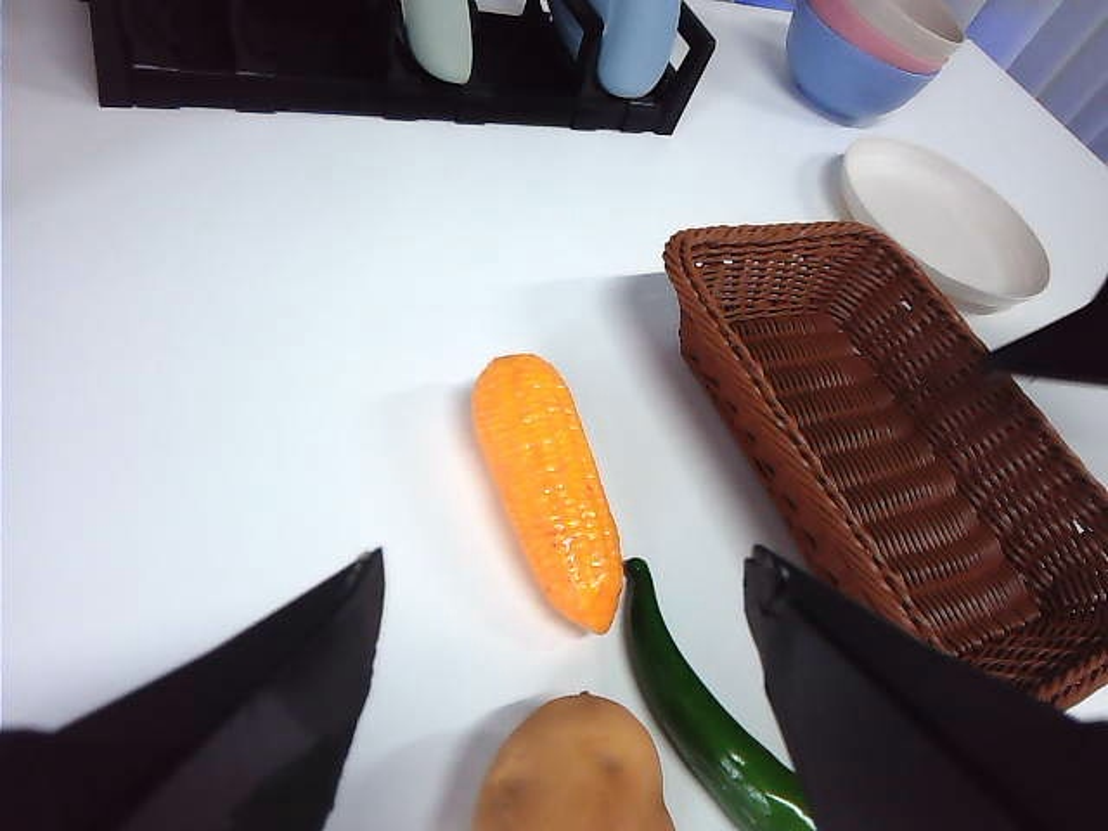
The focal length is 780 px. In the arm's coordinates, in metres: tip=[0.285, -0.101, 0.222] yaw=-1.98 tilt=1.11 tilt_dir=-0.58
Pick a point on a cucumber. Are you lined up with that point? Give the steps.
Cucumber: at (702, 717)
Where the gripper would land if lowered straight down: below the image
Error right in the image ~ 0.114 m
Error up in the image ~ 0.052 m
Image right, in the arm's axes = (cos(yaw), sin(yaw)) = (cos(-1.98), sin(-1.98)) = (-0.398, -0.917)
Image up, in the arm's axes = (-sin(yaw), cos(yaw)) = (0.917, -0.398)
Move = error right * image right + error up * image up = 0.114 * (-0.398, -0.917) + 0.052 * (0.917, -0.398) = (0.002, -0.125) m
Goal = tip + move = (0.285, -0.101) + (0.002, -0.125) = (0.287, -0.226) m
Distance to move = sqrt(0.002**2 + (-0.125)**2) = 0.125 m
Lined up (within 0.02 m)? 0.125 >= 0.02, so no
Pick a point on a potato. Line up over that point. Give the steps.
Potato: at (575, 769)
Where the gripper would land if lowered straight down: below the image
Error right in the image ~ 0.048 m
Error up in the image ~ 0.015 m
Image right, in the arm's axes = (cos(yaw), sin(yaw)) = (cos(-1.98), sin(-1.98)) = (-0.398, -0.917)
Image up, in the arm's axes = (-sin(yaw), cos(yaw)) = (0.917, -0.398)
Move = error right * image right + error up * image up = 0.048 * (-0.398, -0.917) + 0.015 * (0.917, -0.398) = (-0.005, -0.050) m
Goal = tip + move = (0.285, -0.101) + (-0.005, -0.050) = (0.280, -0.151) m
Distance to move = sqrt((-0.005)**2 + (-0.050)**2) = 0.050 m
Already lined up (within 0.02 m)? 0.050 >= 0.02, so no
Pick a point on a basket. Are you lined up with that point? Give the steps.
Basket: at (883, 435)
Where the gripper would land if lowered straight down: below the image
Error right in the image ~ 0.253 m
Error up in the image ~ 0.233 m
Image right, in the arm's axes = (cos(yaw), sin(yaw)) = (cos(-1.98), sin(-1.98)) = (-0.398, -0.917)
Image up, in the arm's axes = (-sin(yaw), cos(yaw)) = (0.917, -0.398)
Move = error right * image right + error up * image up = 0.253 * (-0.398, -0.917) + 0.233 * (0.917, -0.398) = (0.113, -0.325) m
Goal = tip + move = (0.285, -0.101) + (0.113, -0.325) = (0.398, -0.426) m
Distance to move = sqrt(0.113**2 + (-0.325)**2) = 0.344 m
Lined up (within 0.02 m)? 0.344 >= 0.02, so no
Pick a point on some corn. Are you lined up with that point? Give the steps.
Corn: at (549, 490)
Where the gripper would land if lowered straight down: below the image
Error right in the image ~ 0.042 m
Error up in the image ~ 0.133 m
Image right, in the arm's axes = (cos(yaw), sin(yaw)) = (cos(-1.98), sin(-1.98)) = (-0.398, -0.917)
Image up, in the arm's axes = (-sin(yaw), cos(yaw)) = (0.917, -0.398)
Move = error right * image right + error up * image up = 0.042 * (-0.398, -0.917) + 0.133 * (0.917, -0.398) = (0.105, -0.091) m
Goal = tip + move = (0.285, -0.101) + (0.105, -0.091) = (0.390, -0.192) m
Distance to move = sqrt(0.105**2 + (-0.091)**2) = 0.139 m
Lined up (within 0.02 m)? 0.139 >= 0.02, so no
